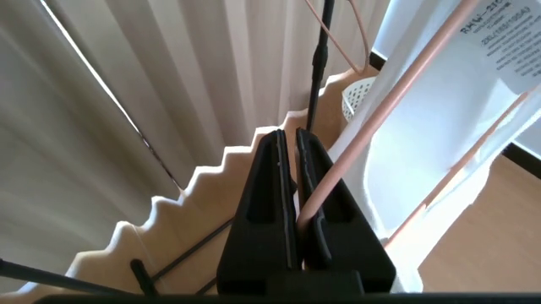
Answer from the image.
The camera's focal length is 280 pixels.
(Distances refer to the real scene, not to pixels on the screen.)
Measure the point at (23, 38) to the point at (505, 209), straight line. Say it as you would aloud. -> one thousand seven hundred seventy-two millimetres
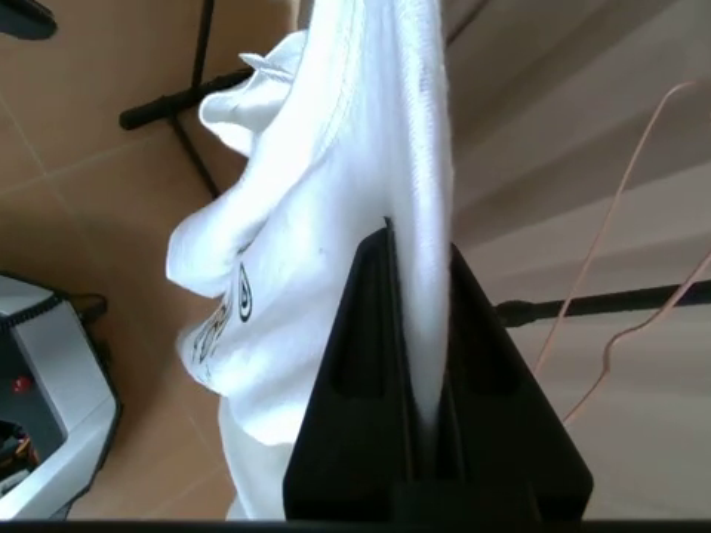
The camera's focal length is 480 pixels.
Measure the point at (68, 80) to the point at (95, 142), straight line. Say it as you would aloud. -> one hundred fifty-eight millimetres
